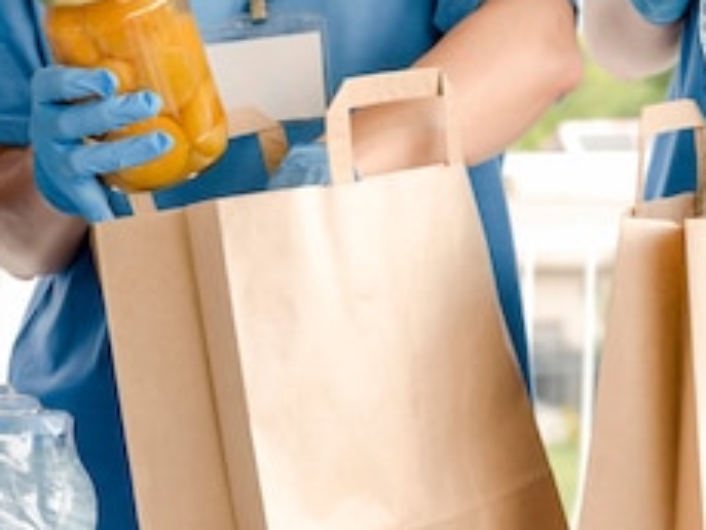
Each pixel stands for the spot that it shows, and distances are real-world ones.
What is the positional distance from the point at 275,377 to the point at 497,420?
8.6 inches

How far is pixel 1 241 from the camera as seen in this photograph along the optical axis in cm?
190

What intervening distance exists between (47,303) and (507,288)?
0.45 meters

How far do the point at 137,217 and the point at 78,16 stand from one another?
5.9 inches

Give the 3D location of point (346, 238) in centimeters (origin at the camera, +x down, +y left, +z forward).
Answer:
(-2, 0, 139)

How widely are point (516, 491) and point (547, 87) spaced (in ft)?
1.28

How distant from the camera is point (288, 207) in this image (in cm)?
135

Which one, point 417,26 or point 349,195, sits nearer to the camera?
point 349,195

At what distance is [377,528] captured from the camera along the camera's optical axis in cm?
142

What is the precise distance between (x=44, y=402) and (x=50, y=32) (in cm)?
55

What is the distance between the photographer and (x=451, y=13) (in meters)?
1.80

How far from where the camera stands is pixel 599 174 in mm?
4581

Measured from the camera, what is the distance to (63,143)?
1.56 m

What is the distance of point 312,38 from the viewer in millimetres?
1662

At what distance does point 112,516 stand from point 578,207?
3.94 meters

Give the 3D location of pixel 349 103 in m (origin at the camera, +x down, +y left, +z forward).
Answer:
(-0.11, 0.00, 1.41)

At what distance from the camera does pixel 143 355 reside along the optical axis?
4.57ft

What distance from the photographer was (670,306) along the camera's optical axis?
1.37 m

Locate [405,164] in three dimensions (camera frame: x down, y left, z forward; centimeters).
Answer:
(-8, -4, 164)

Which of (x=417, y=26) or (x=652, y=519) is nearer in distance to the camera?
(x=652, y=519)

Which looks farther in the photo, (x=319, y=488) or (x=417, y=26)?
(x=417, y=26)
